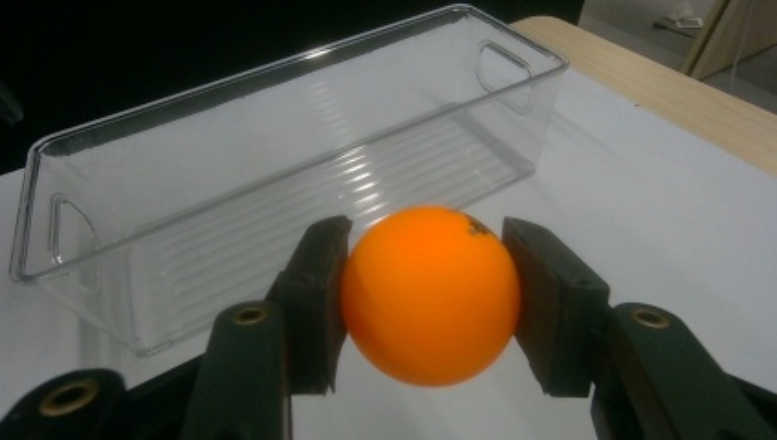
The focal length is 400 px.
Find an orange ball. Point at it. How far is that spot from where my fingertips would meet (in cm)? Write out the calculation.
Where the fingertips would meet: at (419, 243), depth ≈ 11.2 cm
Orange ball: at (429, 288), depth ≈ 7.6 cm
Ahead = object depth − fingertip depth = 7.6 − 11.2 = -3.6 cm
Right of the fingertips ≈ -0.1 cm
Down from the fingertips ≈ 0.7 cm
Distance = √(ahead² + right² + down²) = √((-3.6)² + (-0.1)² + 0.7²) = 3.7 cm
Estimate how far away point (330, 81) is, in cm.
25.4
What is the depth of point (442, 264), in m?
0.077
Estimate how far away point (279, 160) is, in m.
0.274
